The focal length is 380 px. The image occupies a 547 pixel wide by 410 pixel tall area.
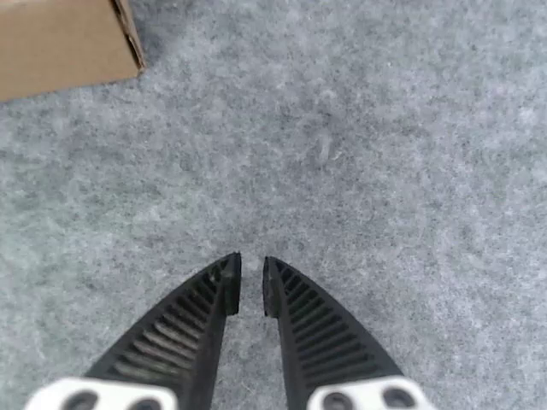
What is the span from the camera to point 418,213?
211mm

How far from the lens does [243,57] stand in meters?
0.206

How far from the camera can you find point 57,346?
18.4cm

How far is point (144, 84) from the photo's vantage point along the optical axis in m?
0.198

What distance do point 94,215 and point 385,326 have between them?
159 millimetres

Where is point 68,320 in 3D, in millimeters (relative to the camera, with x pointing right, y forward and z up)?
(-101, 186, -55)

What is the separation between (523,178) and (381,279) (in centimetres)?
10.1

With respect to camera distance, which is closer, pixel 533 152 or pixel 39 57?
pixel 39 57

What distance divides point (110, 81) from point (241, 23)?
7.4 centimetres

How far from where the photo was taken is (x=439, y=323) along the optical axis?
0.683 ft

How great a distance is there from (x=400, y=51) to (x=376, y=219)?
0.096 m

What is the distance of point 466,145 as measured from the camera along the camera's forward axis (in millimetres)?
218

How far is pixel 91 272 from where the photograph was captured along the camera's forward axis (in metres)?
0.189

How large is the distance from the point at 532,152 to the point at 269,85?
15.5cm

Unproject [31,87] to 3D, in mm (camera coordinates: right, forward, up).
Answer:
(-116, 180, 55)

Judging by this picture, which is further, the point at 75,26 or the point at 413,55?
the point at 413,55

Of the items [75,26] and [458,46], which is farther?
[458,46]

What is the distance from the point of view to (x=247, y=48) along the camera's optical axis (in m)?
0.206

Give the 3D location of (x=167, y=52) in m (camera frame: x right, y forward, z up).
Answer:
(-0.059, 0.200, 0.079)

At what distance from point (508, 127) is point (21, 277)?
268mm

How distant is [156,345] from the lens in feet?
0.301
